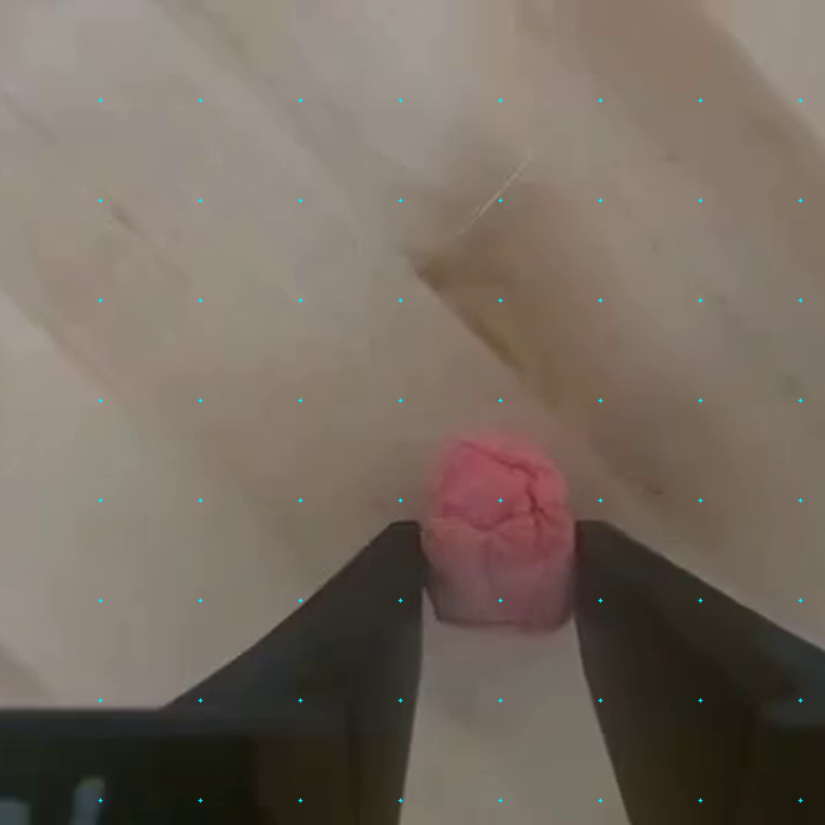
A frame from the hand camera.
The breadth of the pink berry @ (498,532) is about 0.8 inches.
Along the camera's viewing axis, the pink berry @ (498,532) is 3.8 inches out.
